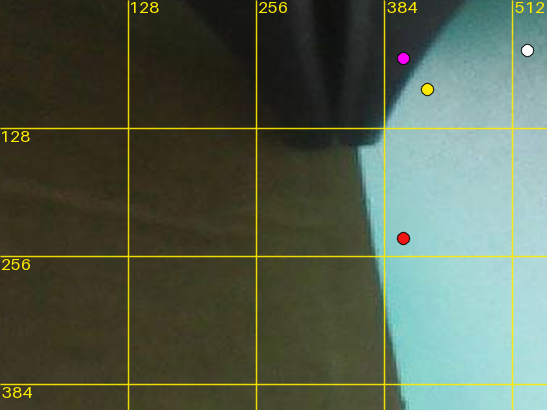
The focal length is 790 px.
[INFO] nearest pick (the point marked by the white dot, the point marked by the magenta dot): the point marked by the magenta dot
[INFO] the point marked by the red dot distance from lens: 57 centimetres
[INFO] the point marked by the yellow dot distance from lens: 49 centimetres
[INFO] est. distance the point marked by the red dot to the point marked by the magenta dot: 48 centimetres
